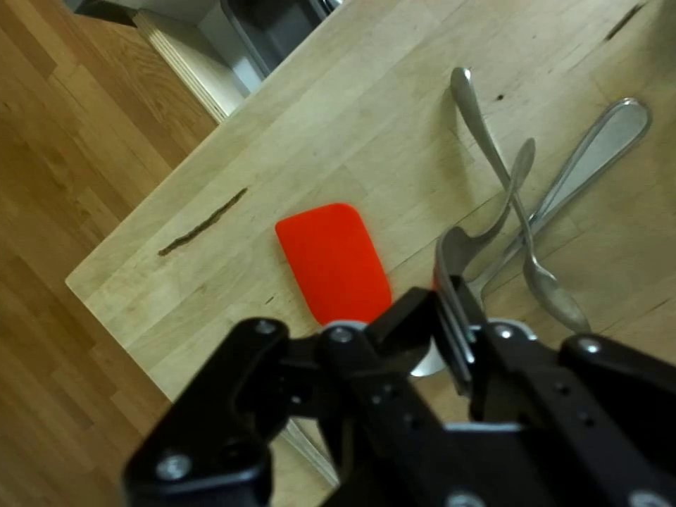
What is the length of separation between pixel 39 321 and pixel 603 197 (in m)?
1.75

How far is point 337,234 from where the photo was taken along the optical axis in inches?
12.61

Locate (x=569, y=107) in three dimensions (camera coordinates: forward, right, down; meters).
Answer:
(0.278, 0.124, -0.078)

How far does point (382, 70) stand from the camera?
0.29 meters

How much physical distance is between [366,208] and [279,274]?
0.245 ft

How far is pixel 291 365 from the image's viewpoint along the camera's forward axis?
0.369 ft

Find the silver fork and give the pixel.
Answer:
(461,251)

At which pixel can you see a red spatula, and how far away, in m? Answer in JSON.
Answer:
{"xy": [336, 264], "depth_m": 0.325}

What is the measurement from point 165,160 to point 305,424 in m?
1.35

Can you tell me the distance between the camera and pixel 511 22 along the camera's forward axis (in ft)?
0.89

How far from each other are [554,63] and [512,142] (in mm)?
45

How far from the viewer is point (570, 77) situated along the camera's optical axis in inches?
10.79

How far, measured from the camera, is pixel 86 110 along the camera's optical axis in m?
1.38

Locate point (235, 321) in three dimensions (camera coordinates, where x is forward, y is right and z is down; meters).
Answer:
(0.361, -0.072, 0.048)

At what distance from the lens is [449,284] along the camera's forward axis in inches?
6.19

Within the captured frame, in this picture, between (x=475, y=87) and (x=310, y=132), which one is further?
(x=310, y=132)

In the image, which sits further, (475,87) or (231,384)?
(475,87)

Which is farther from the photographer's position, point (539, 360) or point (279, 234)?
point (279, 234)

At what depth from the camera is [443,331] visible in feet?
0.51
